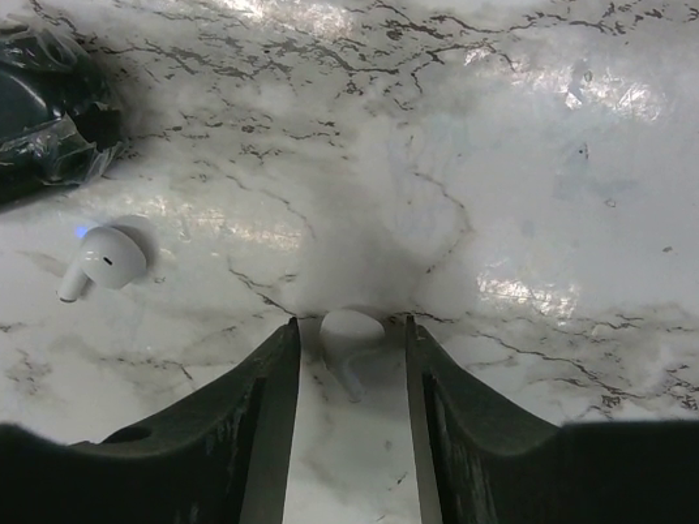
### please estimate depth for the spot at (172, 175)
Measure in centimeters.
14 cm.

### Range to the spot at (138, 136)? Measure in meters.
0.14 m.

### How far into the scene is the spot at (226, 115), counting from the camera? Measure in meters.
0.14 m.

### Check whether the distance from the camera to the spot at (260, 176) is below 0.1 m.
No.

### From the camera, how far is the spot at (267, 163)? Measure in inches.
6 in.

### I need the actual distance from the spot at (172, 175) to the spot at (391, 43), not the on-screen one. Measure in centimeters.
7 cm.

